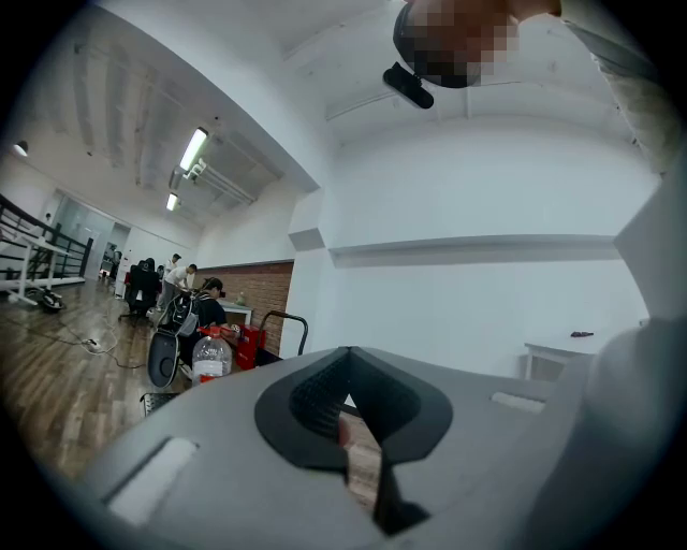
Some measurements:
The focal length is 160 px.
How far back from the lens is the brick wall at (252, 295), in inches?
Approximately 430.9 in.
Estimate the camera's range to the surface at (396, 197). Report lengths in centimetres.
Approximately 634.4 cm.
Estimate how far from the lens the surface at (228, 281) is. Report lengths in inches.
Approximately 533.2 in.
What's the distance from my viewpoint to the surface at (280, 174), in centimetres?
Approximately 1291.4 cm.
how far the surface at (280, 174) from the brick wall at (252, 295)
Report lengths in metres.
Approximately 10.969 m.
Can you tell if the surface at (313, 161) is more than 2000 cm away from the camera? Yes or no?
No.
